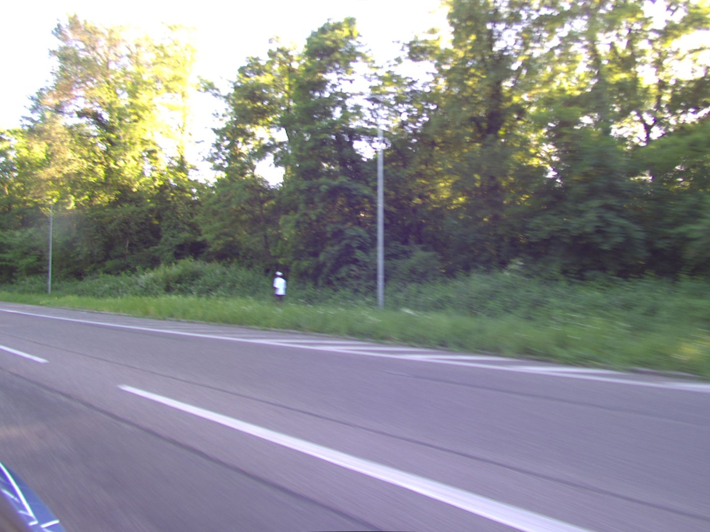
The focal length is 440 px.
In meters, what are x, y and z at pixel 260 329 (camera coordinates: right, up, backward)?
(-2.81, -1.83, -13.24)

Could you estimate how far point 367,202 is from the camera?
23.0 metres

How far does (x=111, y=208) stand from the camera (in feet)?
128

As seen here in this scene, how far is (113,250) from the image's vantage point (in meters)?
41.0

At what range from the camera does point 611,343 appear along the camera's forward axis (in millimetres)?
8254

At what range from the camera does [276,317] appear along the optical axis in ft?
46.6

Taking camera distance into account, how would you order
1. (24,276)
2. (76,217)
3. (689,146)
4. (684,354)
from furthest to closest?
1. (24,276)
2. (76,217)
3. (689,146)
4. (684,354)

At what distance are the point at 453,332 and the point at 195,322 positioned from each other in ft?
32.1

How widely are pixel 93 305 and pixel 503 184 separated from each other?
22.6 metres

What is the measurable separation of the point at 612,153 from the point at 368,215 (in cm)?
1297

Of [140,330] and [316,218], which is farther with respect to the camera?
[316,218]

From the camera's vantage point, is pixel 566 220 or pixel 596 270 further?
pixel 596 270

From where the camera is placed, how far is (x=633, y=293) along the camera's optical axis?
41.8 feet

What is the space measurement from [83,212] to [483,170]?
107 ft

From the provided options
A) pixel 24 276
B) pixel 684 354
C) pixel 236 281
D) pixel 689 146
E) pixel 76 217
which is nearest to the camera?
pixel 684 354

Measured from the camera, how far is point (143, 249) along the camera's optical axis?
35.1m

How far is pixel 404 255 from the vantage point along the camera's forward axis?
2087 cm

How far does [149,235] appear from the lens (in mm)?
41723

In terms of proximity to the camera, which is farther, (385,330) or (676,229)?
(676,229)

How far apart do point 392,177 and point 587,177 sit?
31.1ft

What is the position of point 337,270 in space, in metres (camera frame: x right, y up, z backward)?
(-0.85, -0.20, -21.29)

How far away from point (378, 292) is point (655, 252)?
34.3 feet

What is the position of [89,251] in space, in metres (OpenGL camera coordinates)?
(-21.30, 1.13, -36.11)
